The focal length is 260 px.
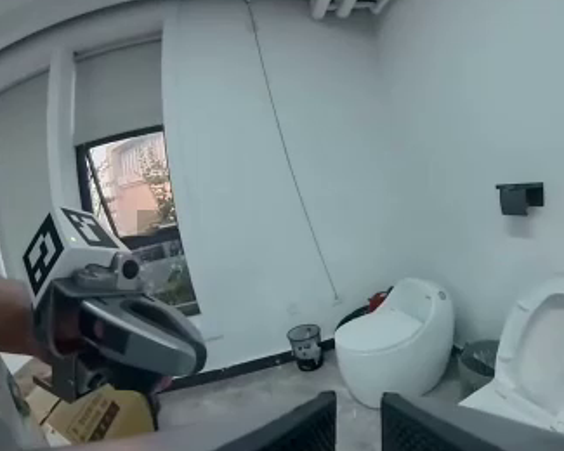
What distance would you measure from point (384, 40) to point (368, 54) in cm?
16.6

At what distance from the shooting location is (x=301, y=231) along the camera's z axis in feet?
6.18

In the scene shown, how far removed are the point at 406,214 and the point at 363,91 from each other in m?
1.02

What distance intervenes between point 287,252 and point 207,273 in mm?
568

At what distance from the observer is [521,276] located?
2.846ft

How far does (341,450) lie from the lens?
0.95 m

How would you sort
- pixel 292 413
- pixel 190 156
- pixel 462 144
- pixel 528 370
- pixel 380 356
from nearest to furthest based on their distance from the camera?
pixel 292 413
pixel 528 370
pixel 380 356
pixel 462 144
pixel 190 156

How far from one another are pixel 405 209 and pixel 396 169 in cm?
32.4

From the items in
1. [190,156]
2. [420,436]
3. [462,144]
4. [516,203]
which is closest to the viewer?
[420,436]

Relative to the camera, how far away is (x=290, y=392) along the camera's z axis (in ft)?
4.95

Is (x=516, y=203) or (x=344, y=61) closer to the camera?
(x=516, y=203)

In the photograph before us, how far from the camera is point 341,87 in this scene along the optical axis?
188.3 cm

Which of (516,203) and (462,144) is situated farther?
(462,144)

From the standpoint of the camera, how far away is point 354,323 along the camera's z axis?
1.35 meters

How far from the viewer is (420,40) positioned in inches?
54.56

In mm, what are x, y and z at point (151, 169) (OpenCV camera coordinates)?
(-962, -422, 1962)

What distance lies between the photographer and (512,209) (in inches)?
32.46

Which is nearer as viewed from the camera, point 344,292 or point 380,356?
point 380,356

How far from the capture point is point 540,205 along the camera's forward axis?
751 mm

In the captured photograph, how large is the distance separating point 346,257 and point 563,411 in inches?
64.07

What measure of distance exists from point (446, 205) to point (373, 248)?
69.5 centimetres

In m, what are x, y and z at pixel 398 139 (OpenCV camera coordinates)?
(0.831, -0.670, 1.817)

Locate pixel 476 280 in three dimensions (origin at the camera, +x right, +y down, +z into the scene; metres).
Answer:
(1.064, 0.281, 1.166)
